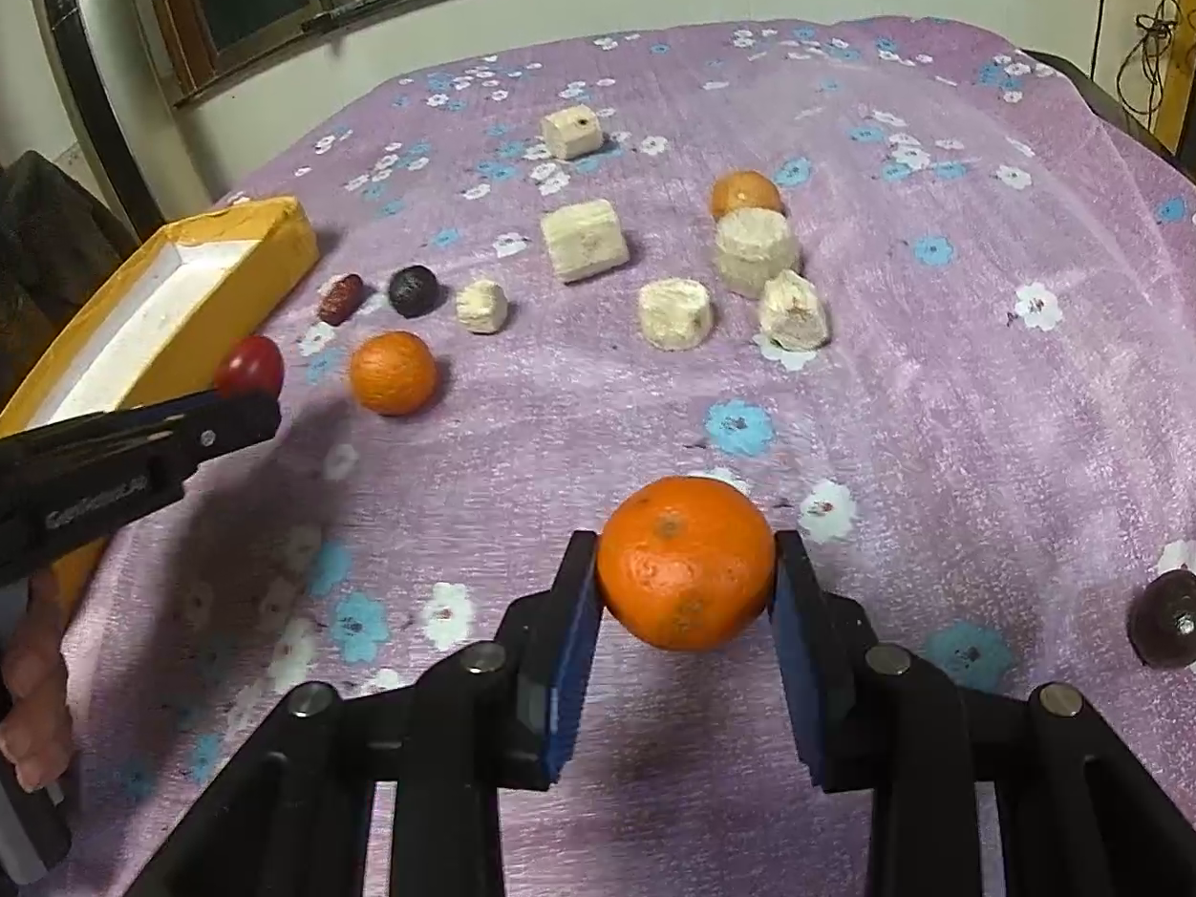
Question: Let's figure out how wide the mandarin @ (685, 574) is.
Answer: 3.2 cm

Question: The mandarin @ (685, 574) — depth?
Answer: 9.4 cm

